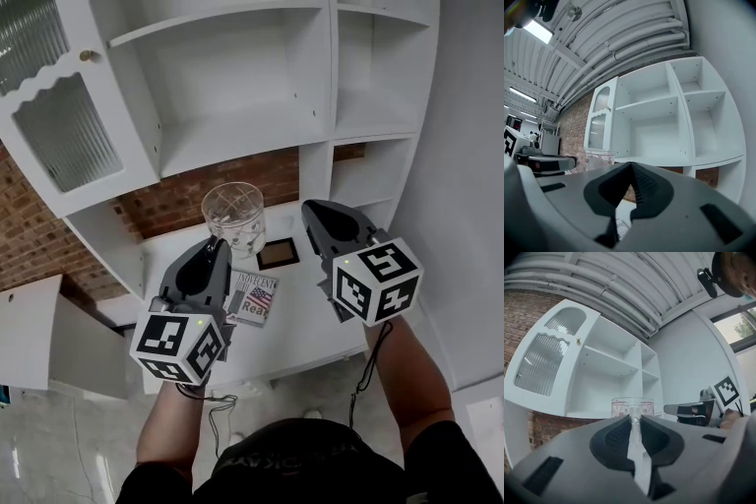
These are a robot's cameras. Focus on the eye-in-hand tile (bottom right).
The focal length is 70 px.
<question>what is distance of the point at (591, 390) to the camera</question>
<answer>Relative to the camera, the point at (591, 390) sits at a depth of 52.8 cm.</answer>
<question>Camera distance of the point at (655, 309)?</question>
<answer>The scene depth at the point at (655, 309) is 109.5 cm.</answer>
<question>Are the camera and the point at (673, 357) less than 59 cm apart? Return a boolean.</question>
<answer>False</answer>
<question>Report the depth value at the point at (598, 380).</question>
<answer>The distance from the camera to the point at (598, 380) is 58.1 cm.</answer>
